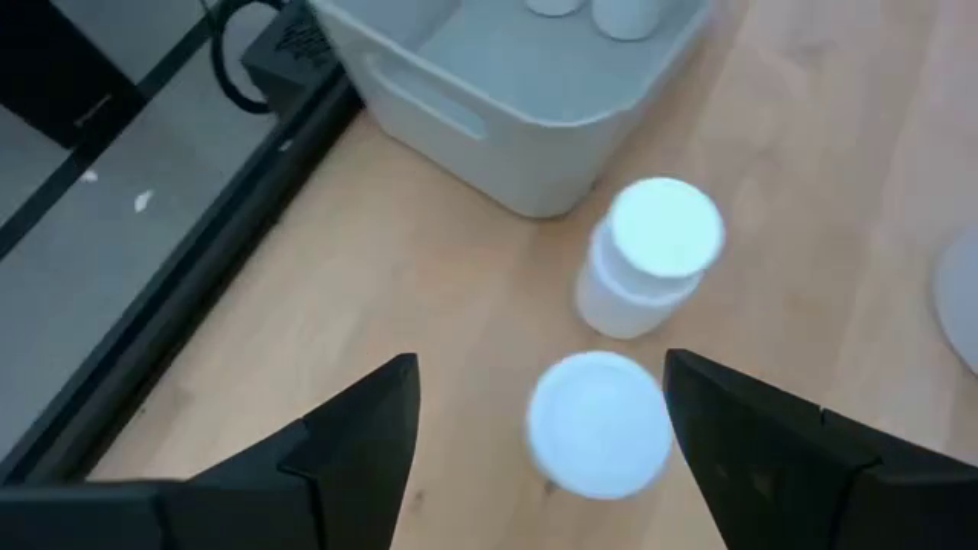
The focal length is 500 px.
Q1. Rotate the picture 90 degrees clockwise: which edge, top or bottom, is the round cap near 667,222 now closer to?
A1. bottom

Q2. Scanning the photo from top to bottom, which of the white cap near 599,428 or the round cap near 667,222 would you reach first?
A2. the round cap

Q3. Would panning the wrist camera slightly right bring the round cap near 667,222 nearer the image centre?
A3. yes

